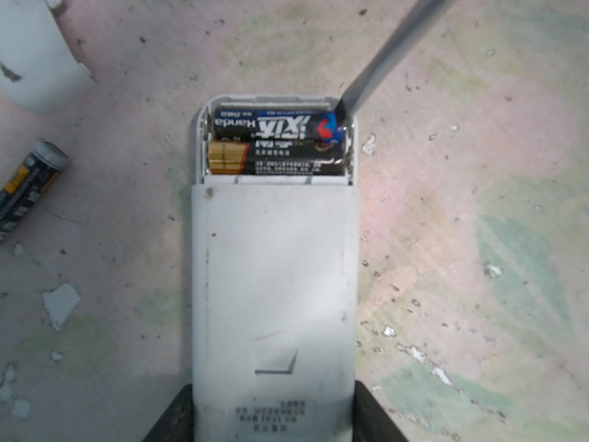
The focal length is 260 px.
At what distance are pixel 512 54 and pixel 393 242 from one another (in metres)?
0.076

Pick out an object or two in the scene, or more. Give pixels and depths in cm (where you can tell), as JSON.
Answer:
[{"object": "white plastic remote control", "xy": [273, 273]}, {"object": "gold band", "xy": [227, 158]}, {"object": "floral bench", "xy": [470, 194], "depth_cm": 10.3}]

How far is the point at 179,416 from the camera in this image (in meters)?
0.069

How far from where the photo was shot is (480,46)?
106 mm

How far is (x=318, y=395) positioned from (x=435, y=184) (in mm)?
81

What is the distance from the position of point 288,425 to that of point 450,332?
0.221 feet

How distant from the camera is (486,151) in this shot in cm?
10.4

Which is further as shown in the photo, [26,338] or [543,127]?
[543,127]

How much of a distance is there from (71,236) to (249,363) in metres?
0.080

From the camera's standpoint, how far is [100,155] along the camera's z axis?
0.303 ft

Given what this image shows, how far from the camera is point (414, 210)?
0.330ft

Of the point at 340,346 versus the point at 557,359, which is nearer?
the point at 340,346

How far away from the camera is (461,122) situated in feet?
0.341

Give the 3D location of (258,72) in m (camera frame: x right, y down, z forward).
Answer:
(-0.014, -0.050, 0.099)

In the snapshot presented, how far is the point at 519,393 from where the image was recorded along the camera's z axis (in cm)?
10.0

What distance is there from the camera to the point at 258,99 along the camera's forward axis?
0.317 feet

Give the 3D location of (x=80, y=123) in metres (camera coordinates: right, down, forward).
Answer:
(-0.081, -0.034, 0.092)

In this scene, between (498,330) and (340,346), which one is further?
(498,330)
